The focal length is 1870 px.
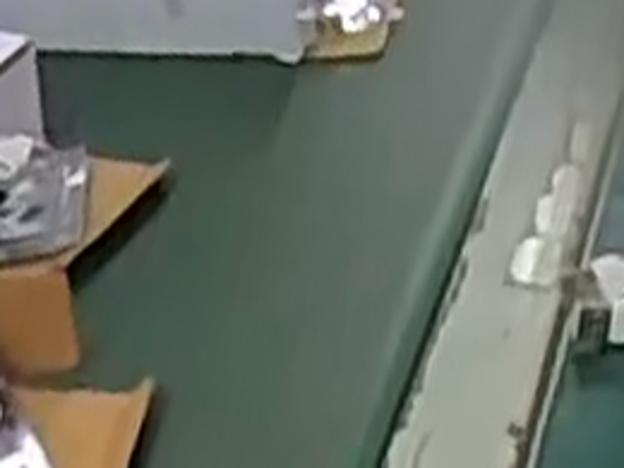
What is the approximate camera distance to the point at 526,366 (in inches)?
24.24

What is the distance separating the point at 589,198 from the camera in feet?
2.279

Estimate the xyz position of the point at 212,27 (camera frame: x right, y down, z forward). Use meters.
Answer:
(-0.042, -0.088, 0.798)

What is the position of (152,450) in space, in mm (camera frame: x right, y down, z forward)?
(-51, 69, 598)

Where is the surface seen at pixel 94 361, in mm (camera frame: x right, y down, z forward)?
(-72, 42, 622)

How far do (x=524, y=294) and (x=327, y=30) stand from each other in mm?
210

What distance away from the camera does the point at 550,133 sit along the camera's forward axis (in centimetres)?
73.5

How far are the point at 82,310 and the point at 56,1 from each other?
0.196m

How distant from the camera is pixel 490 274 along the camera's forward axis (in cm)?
65.4

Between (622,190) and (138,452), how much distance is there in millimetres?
214

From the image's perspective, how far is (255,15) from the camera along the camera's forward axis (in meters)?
0.799

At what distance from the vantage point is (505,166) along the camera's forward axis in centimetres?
69.8

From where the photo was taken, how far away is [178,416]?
2.010ft

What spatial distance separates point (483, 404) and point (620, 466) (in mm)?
50

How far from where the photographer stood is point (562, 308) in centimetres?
62.8

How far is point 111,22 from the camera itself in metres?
0.797
